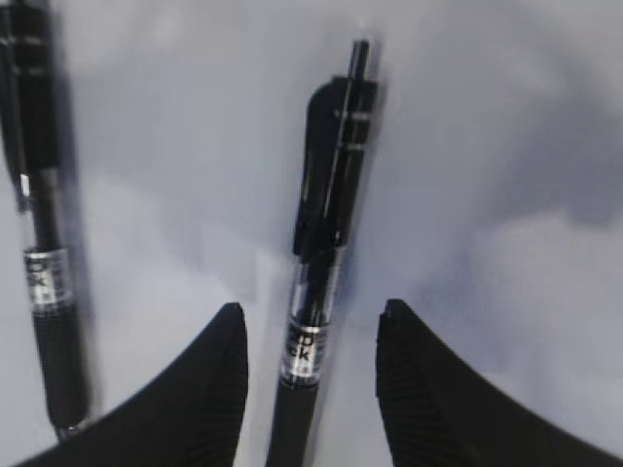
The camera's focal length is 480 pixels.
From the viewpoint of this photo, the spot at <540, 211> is 12.2 cm away.
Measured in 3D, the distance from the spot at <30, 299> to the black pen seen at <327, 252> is 8.7 cm.
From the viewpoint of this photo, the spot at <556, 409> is 13.5 cm away.
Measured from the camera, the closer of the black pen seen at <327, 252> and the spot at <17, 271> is the black pen seen at <327, 252>.
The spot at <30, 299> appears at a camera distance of 13.8 cm.
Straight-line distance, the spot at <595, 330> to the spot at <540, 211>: 3.6 cm.
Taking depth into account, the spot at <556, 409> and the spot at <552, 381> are 0.9 cm apart.
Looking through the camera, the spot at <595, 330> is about 12.8 cm away.
